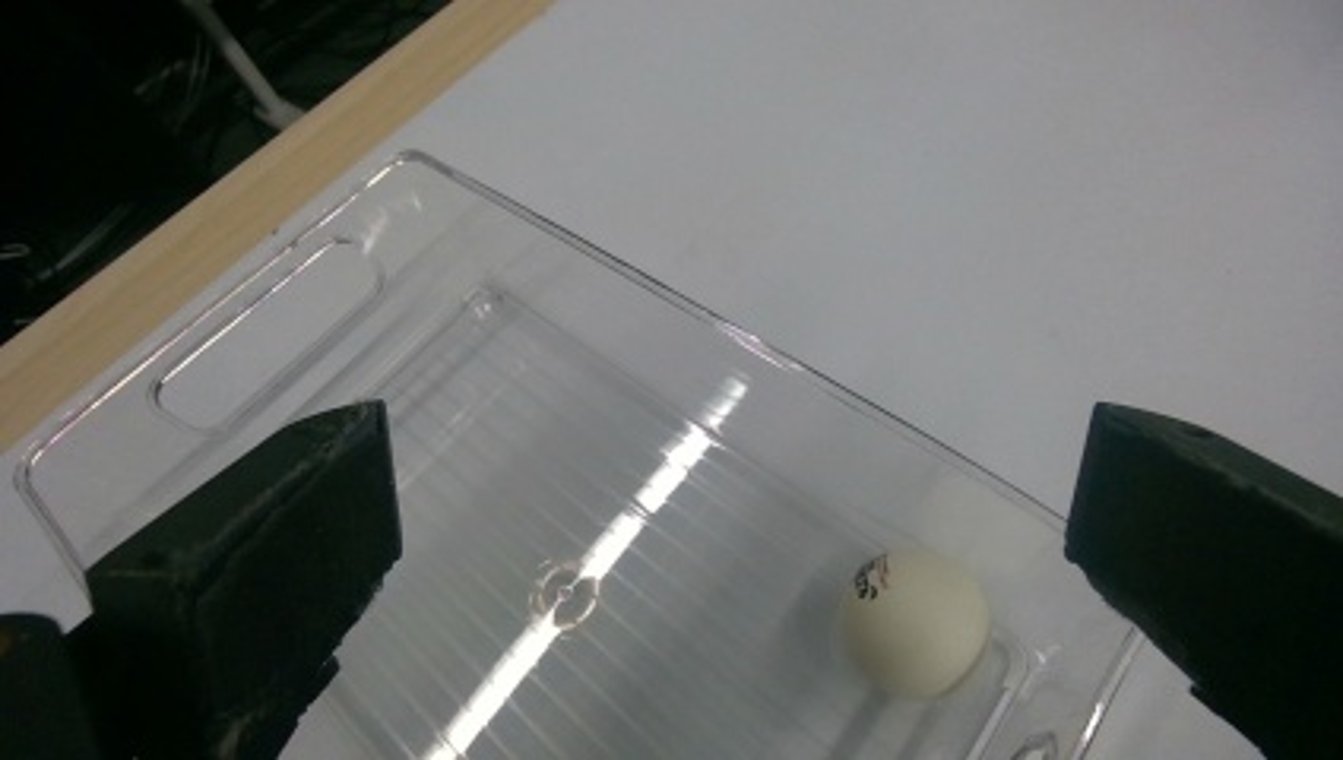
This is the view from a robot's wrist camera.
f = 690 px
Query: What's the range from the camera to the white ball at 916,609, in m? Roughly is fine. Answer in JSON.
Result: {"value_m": 0.18}
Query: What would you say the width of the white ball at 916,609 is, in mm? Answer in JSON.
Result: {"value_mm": 36}
